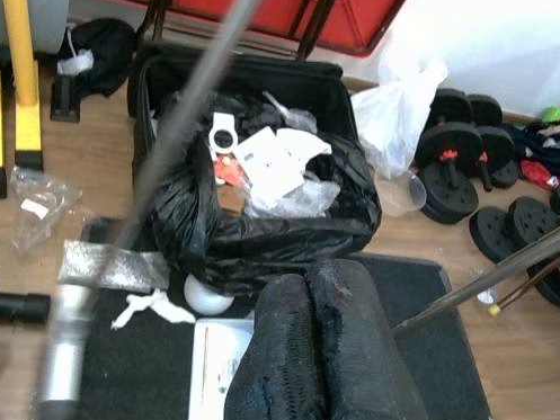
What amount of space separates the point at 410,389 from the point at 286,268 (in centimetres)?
83.0

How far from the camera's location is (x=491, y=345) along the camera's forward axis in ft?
3.706

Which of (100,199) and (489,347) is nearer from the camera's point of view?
(100,199)

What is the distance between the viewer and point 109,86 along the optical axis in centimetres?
103.1

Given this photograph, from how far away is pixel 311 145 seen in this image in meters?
0.921

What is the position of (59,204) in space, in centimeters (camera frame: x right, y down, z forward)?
(-41.4, -1.0, 86.2)

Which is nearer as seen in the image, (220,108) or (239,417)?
(239,417)

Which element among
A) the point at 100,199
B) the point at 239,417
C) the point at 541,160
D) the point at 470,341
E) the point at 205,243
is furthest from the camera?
the point at 541,160

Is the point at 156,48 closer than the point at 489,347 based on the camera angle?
Yes

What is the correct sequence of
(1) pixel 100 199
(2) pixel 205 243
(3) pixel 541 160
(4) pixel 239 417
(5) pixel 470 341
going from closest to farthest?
1. (4) pixel 239 417
2. (2) pixel 205 243
3. (1) pixel 100 199
4. (5) pixel 470 341
5. (3) pixel 541 160

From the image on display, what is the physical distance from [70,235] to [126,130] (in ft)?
0.934

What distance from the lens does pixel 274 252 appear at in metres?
0.874

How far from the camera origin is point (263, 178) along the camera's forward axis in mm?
899

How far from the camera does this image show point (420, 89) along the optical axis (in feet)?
3.948

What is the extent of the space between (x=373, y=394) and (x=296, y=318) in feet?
0.065

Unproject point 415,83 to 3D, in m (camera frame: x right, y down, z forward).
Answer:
(0.362, -0.336, 1.208)

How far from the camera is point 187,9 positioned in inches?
40.37

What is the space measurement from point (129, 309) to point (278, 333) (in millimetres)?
800

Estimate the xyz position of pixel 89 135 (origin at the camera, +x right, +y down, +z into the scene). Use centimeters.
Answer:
(-40.5, -15.8, 97.7)

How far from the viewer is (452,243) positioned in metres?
1.265

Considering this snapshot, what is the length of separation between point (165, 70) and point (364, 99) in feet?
1.956

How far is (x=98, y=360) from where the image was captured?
761mm

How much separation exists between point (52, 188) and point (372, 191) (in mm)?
635
